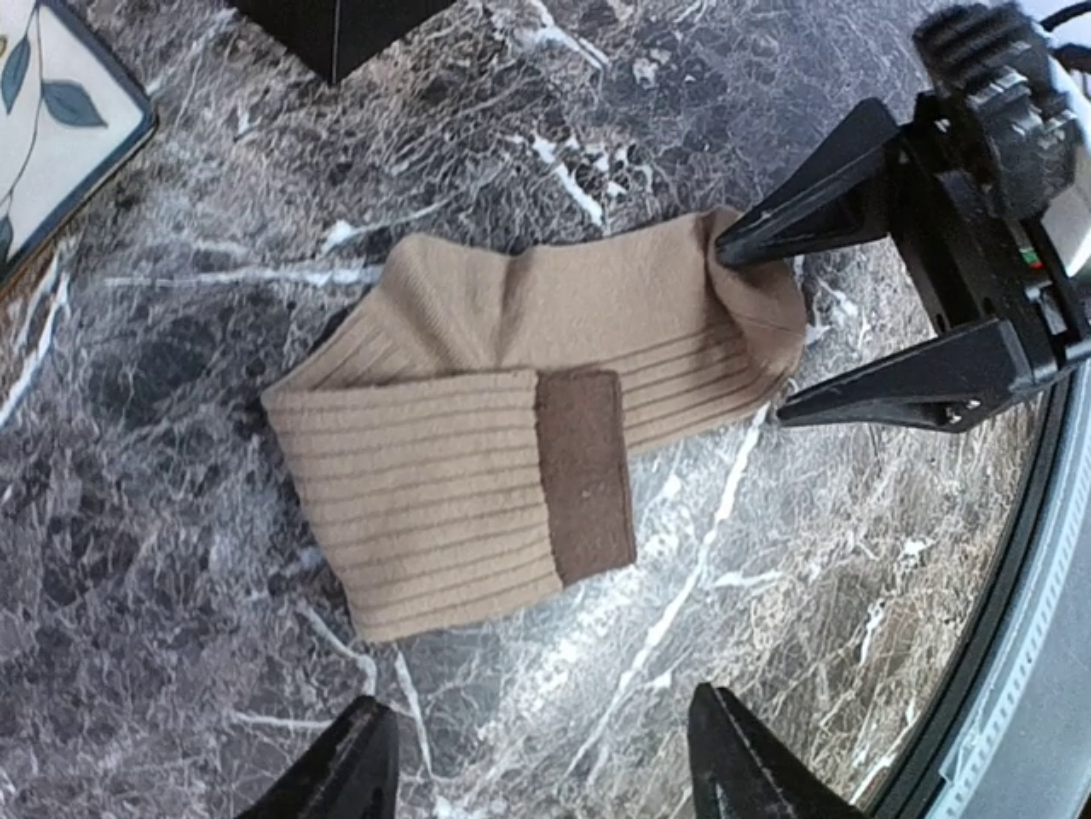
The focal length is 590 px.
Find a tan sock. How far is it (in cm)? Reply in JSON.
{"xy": [456, 434], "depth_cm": 16.7}
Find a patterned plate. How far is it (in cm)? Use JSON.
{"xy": [77, 118], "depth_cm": 13.1}
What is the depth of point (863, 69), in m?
0.266
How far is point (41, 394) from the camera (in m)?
0.137
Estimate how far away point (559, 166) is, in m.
0.197
